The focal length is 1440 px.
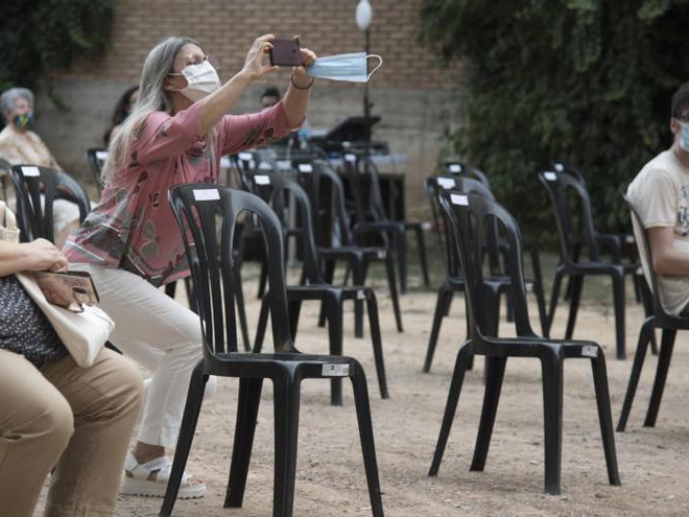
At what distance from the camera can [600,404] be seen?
494 cm

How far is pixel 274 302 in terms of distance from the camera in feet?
13.9

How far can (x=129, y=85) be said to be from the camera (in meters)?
17.2

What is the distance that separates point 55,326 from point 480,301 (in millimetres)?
2249

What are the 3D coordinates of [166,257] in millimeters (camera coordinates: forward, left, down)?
(4664, 579, -3)

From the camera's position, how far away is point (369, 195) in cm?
1296

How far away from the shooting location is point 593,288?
39.5ft

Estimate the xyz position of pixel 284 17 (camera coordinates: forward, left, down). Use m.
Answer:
(16.80, 0.70, -2.83)

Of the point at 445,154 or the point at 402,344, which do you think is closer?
the point at 402,344

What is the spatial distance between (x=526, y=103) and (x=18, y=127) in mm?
6552

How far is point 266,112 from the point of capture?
4899 mm

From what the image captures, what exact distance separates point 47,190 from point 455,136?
10001 millimetres

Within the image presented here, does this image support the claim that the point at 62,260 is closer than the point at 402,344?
Yes

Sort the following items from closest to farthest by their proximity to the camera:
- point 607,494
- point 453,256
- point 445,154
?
point 607,494 → point 453,256 → point 445,154

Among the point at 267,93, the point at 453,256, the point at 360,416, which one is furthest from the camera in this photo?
the point at 267,93

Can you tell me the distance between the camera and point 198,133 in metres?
4.44

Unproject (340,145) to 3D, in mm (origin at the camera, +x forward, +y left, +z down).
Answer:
(13368, 34, -1050)

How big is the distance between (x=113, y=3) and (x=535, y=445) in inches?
491

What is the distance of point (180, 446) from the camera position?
4138 mm

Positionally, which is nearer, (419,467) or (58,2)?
(419,467)

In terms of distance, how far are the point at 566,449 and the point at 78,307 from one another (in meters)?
2.74

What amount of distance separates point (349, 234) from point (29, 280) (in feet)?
19.9

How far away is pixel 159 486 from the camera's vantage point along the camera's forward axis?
462 cm
